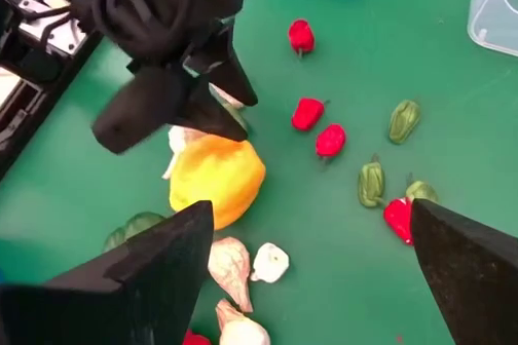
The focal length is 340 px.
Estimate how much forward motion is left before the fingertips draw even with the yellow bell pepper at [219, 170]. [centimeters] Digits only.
17.6
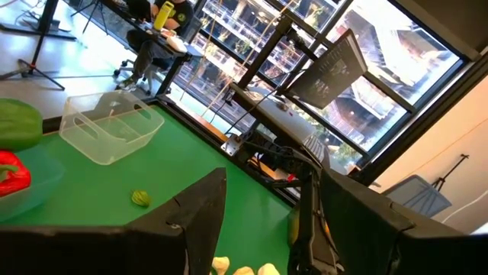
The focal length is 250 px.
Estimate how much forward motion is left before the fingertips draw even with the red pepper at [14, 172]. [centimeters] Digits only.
18.2
